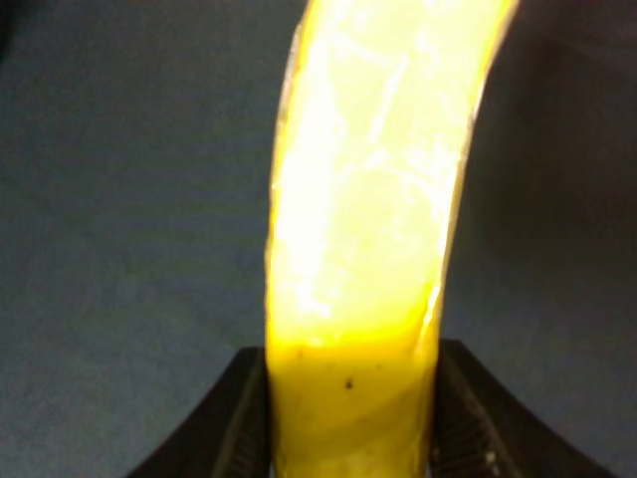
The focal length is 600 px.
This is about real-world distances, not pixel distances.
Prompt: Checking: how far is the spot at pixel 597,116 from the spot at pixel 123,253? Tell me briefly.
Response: Around 249 mm.

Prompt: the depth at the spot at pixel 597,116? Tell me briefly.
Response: Roughly 304 mm.

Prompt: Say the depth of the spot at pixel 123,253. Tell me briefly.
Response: Approximately 315 mm.

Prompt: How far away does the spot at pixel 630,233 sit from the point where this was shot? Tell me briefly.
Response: Approximately 300 mm.

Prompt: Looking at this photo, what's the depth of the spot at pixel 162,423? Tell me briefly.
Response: Maybe 309 mm.

